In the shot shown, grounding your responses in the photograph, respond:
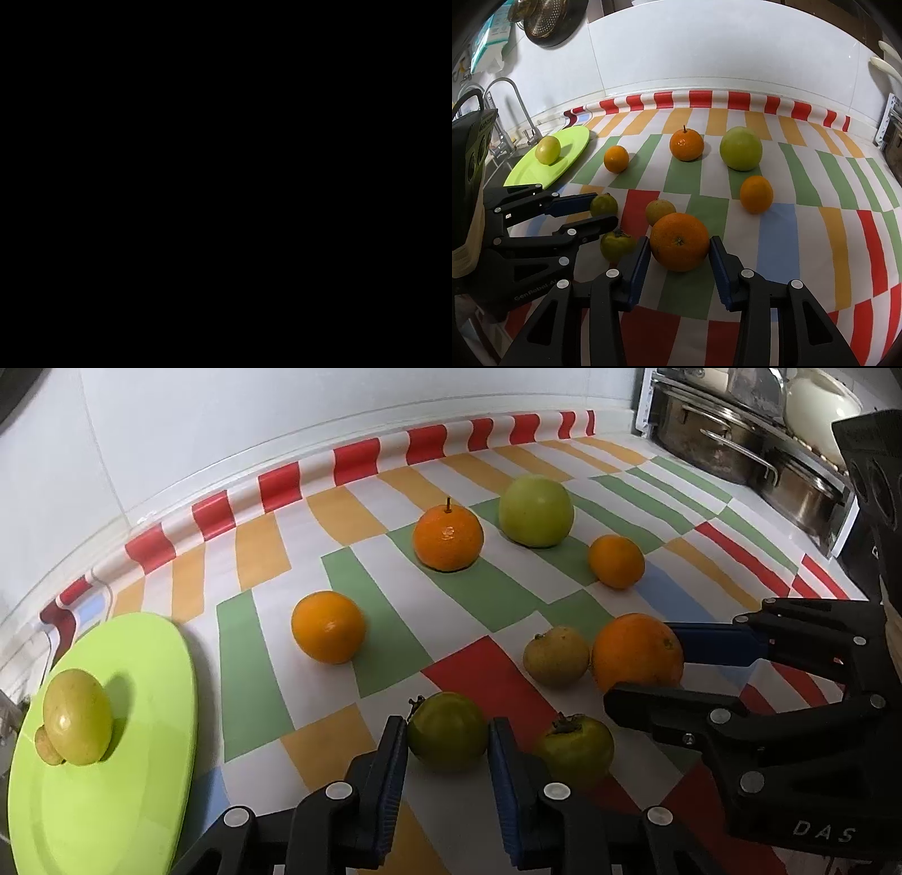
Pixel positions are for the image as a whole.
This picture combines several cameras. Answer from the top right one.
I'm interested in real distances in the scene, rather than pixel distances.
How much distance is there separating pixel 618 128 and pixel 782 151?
0.279 metres

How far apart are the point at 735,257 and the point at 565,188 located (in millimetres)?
224

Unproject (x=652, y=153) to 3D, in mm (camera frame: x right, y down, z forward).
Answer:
(-36, -53, 225)

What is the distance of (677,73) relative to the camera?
28.6 cm

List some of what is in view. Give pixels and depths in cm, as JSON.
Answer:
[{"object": "big orange", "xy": [679, 241], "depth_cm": 10.1}]

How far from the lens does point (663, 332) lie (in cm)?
9.2

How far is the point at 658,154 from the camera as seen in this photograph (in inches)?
8.74

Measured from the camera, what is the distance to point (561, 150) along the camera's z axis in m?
0.269

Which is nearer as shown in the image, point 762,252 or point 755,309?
point 755,309

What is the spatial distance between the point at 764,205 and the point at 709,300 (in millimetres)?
88

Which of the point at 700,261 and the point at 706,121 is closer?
the point at 700,261

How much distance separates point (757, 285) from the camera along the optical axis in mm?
63

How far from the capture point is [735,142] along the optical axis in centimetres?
16.7

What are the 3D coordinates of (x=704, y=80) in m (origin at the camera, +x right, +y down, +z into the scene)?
(0.048, -0.223, 0.286)

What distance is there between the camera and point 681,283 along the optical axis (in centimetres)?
11.7

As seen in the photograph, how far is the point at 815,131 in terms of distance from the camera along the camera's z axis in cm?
24.0

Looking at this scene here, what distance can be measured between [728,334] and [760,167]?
0.569ft

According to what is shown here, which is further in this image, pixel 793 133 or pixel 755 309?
pixel 793 133
